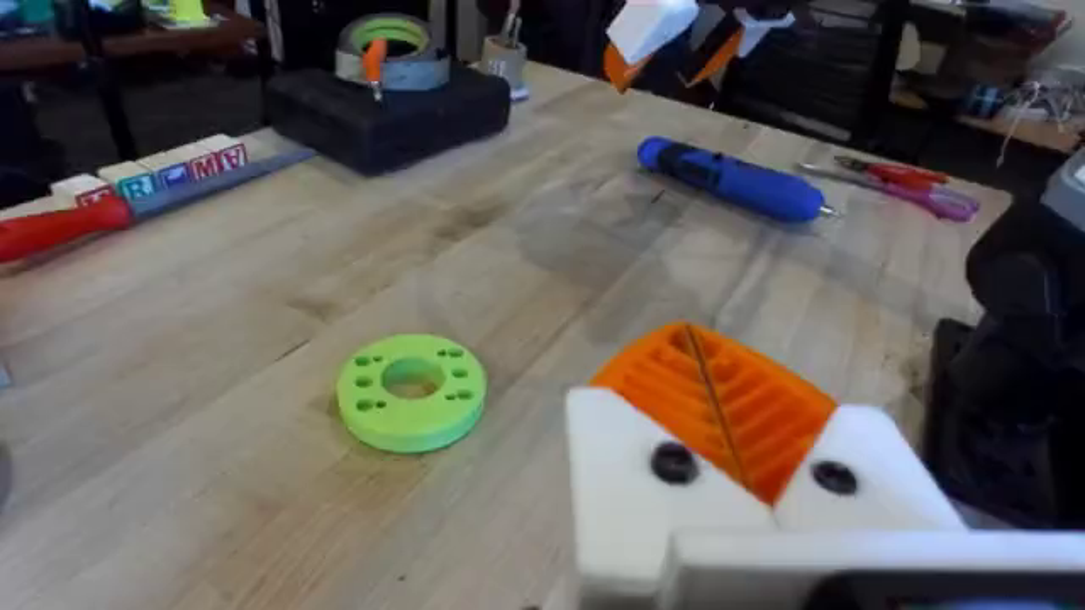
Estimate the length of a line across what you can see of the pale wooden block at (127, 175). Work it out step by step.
Real span ≈ 4.1 cm
Endpoints: (115, 164), (148, 194)
Span in the image = √((148 - 115)² + (194 - 164)²) = 45 px
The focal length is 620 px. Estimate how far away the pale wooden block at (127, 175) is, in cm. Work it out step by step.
Distance = focal length · real span / span in the image = 620 · 4.1 / 45 = 56.5 cm
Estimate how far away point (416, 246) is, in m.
0.54
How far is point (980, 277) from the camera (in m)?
0.38
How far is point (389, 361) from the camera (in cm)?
39.0
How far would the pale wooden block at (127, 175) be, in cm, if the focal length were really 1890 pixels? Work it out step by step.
Distance = focal length · real span / span in the image = 1890 · 4.1 / 45 = 172.2 cm
